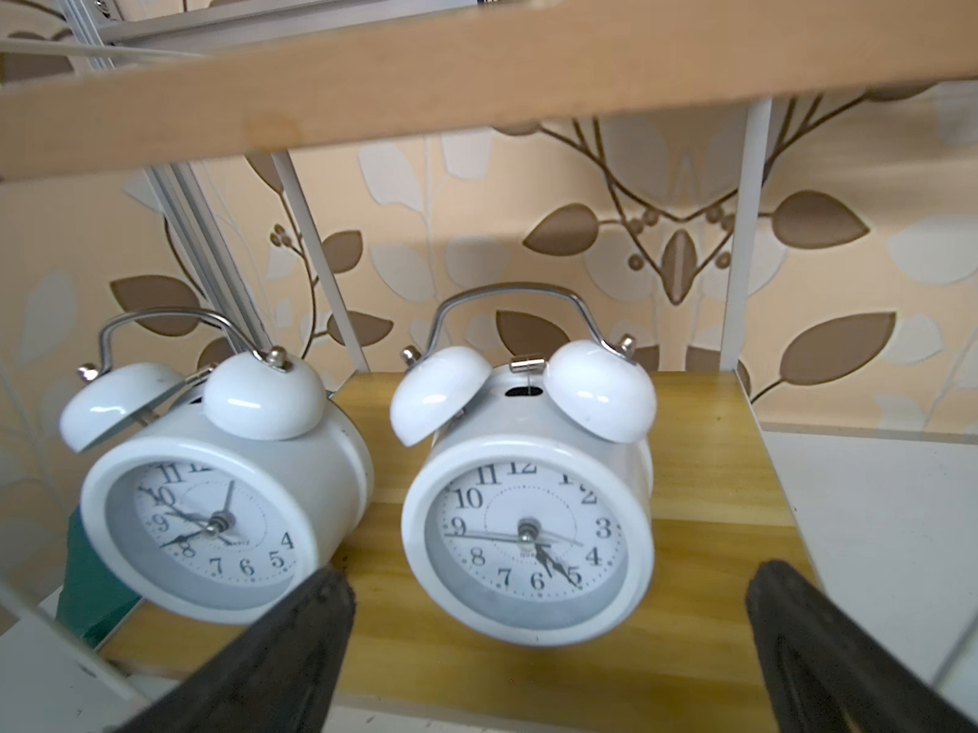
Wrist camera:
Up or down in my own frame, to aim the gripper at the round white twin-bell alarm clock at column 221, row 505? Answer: Down.
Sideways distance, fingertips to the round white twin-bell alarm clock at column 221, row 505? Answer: Left: 12.0 centimetres.
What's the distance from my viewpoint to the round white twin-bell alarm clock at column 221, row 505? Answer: Around 15.1 centimetres.
